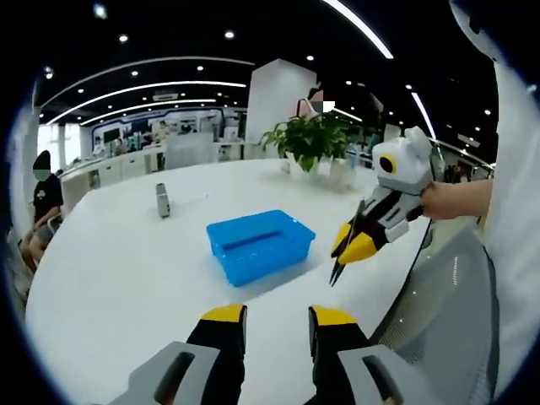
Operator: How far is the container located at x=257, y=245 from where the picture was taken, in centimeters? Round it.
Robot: 36
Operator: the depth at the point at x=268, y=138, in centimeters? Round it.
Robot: 75
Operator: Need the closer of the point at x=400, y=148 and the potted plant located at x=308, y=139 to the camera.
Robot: point at x=400, y=148
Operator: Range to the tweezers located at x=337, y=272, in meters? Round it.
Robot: 0.22
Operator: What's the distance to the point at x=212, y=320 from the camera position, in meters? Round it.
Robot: 0.08
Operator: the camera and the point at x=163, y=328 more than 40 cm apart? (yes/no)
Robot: no
